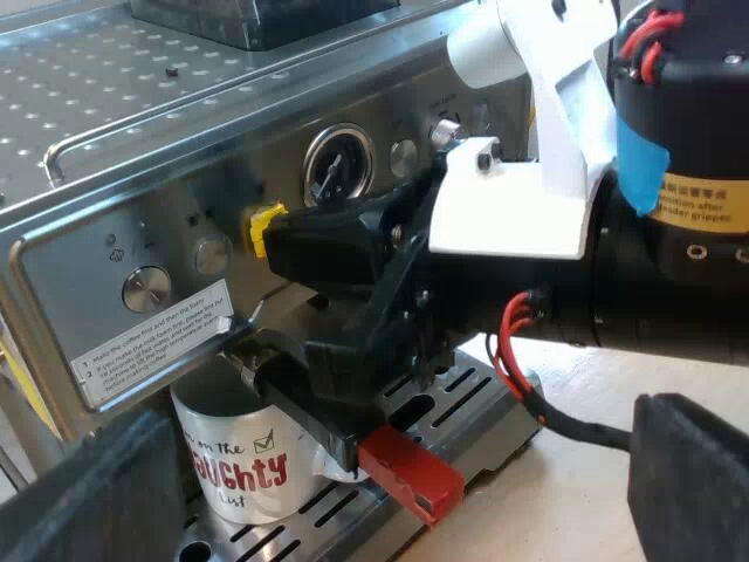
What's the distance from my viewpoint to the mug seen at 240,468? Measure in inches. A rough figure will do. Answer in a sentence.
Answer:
Along the camera's viewing axis, the mug seen at 240,468 is 16 in out.
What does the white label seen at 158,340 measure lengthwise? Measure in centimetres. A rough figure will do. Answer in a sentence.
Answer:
The span of the white label seen at 158,340 along its longest direction is 7 cm.
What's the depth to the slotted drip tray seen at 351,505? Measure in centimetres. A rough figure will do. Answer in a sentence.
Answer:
The range from the camera to the slotted drip tray seen at 351,505 is 46 cm.
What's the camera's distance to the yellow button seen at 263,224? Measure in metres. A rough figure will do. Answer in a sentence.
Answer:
The yellow button seen at 263,224 is at a depth of 0.30 m.
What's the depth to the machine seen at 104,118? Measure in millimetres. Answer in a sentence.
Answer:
The distance between the lens and the machine seen at 104,118 is 291 mm.
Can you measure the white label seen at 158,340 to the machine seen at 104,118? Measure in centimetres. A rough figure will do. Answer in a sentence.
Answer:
The straight-line distance between the white label seen at 158,340 and the machine seen at 104,118 is 9 cm.
